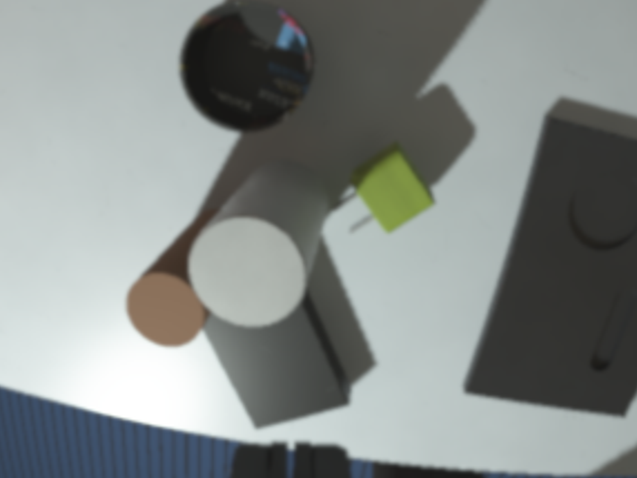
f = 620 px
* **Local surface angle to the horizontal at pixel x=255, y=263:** 0°
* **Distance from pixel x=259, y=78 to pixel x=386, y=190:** 0.077 meters
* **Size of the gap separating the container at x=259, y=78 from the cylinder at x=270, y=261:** 0.019 meters
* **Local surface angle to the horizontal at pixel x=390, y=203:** 0°
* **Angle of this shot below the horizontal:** 70°
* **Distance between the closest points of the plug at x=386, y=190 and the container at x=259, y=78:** 0.038 meters
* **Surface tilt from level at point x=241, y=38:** 0°
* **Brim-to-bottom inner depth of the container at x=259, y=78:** 0.027 meters
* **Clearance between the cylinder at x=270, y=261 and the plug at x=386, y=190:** 0.003 meters
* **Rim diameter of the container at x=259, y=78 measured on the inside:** 0.052 meters
